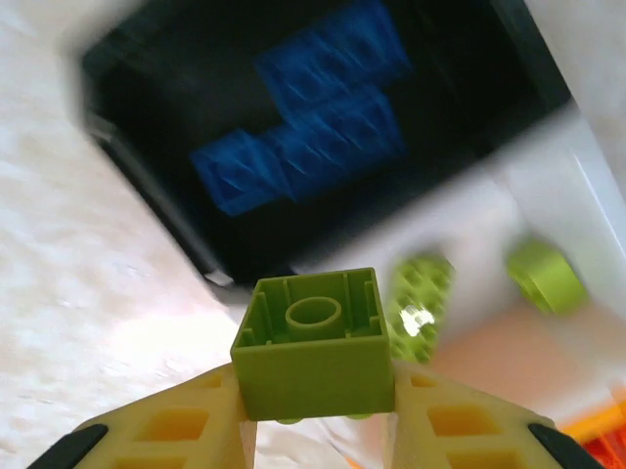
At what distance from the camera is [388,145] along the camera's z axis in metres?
0.19

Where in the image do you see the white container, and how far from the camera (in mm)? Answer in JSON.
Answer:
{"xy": [489, 209], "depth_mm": 222}

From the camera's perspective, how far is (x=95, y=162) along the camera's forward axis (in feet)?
0.74

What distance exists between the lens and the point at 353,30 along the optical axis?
0.18m

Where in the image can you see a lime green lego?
[313, 342]

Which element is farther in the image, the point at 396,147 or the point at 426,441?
the point at 396,147

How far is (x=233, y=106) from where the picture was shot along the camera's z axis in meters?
0.21

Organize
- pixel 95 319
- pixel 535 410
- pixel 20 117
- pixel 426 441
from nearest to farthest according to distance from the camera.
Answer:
pixel 426 441, pixel 535 410, pixel 20 117, pixel 95 319

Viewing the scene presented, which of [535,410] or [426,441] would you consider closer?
[426,441]

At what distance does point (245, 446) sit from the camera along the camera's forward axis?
7.8 cm

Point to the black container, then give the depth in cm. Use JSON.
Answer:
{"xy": [148, 176], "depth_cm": 18.3}

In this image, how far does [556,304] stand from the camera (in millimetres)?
203

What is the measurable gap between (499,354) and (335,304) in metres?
0.16

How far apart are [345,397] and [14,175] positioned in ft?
0.82

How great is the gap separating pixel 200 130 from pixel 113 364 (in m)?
0.17

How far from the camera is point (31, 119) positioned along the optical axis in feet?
0.72

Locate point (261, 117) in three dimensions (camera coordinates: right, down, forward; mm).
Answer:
(-28, -67, 212)

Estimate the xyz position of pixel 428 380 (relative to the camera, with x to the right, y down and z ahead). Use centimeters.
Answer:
(2.4, 2.9, 8.0)

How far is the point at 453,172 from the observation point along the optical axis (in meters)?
0.14

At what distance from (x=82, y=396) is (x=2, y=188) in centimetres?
15.1
